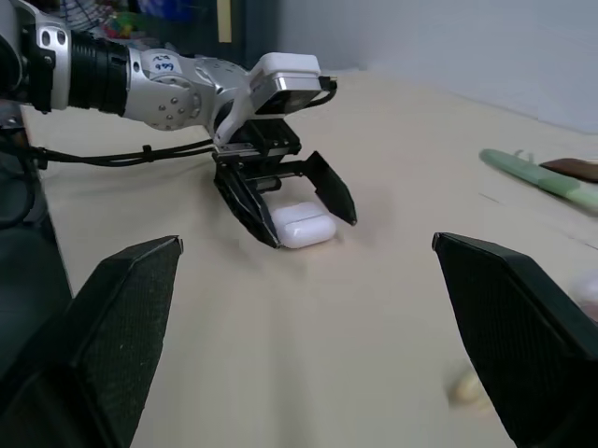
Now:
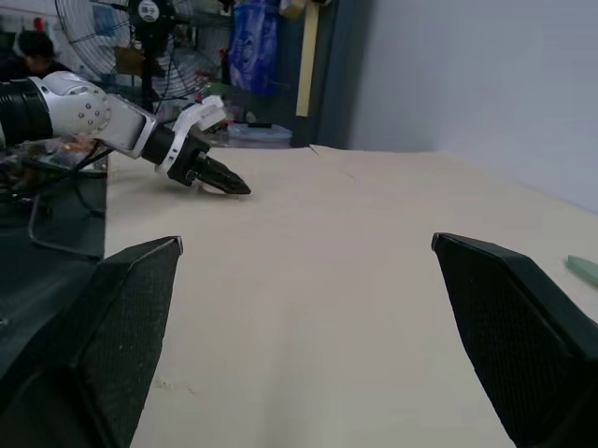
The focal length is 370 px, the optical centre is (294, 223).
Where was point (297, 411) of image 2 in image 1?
[262, 308]
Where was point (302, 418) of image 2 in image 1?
[267, 313]
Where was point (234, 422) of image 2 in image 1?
[207, 326]
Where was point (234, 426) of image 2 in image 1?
[208, 329]
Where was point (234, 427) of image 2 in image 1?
[208, 331]
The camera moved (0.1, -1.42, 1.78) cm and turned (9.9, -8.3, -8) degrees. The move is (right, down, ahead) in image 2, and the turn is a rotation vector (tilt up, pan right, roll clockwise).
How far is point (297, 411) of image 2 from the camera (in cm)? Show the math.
In image 1: (262, 308)
Lens distortion: small
Without the rotation = (262, 308) rotated by (-9.9, 8.3, 8) degrees = (299, 376)
Disparity in y = 376 - 411 = -35 px
Pixels from centre = 376 - 223 = 153 px
Depth = (focal length * move down - pixels from centre * move ahead) / disparity = (370 * (-1.42) - 153 * 1.78) / (-35) = (-525.4 - 272.34) / (-35) = -797.74 / (-35) = 22.8 cm
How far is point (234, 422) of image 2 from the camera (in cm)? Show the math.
In image 1: (207, 326)
Lens distortion: small
Without the rotation = (207, 326) rotated by (-9.9, 8.3, 8) degrees = (240, 385)
Disparity in y = 385 - 422 = -37 px
Pixels from centre = 385 - 223 = 162 px
Depth = (focal length * move down - pixels from centre * move ahead) / disparity = (370 * (-1.42) - 162 * 1.78) / (-37) = (-525.4 - 288.36) / (-37) = -813.76 / (-37) = 22.0 cm
